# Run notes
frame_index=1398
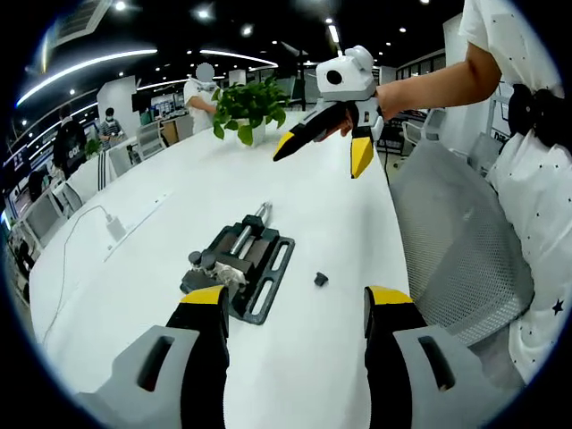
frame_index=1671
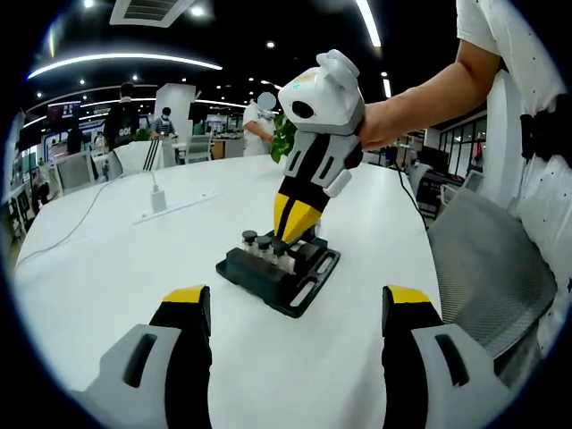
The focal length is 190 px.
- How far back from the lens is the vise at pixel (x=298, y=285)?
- Depth: 23.4 centimeters.
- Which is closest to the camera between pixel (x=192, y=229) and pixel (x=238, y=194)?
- Looks like pixel (x=192, y=229).
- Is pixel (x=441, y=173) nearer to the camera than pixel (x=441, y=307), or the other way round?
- Pixel (x=441, y=307) is in front.
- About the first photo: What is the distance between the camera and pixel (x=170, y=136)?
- Close to 359.0 centimeters.
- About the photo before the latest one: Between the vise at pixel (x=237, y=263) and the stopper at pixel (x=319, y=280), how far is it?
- Close to 11.0 centimeters.
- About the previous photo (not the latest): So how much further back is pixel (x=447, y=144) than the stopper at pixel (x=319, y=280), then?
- I'd say 139.8 centimeters.
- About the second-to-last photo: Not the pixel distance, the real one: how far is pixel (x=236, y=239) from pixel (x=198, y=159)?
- Estimated: 58.1 centimeters.
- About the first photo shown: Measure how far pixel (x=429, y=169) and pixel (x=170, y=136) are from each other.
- It comes to 487.4 centimeters.
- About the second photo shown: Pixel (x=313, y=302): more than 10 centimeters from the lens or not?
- yes
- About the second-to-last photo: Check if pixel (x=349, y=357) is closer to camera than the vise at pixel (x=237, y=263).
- yes
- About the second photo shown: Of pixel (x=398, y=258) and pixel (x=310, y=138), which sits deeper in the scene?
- Pixel (x=398, y=258) is the more distant one.
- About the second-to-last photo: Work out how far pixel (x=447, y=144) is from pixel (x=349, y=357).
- roughly 254.0 centimeters
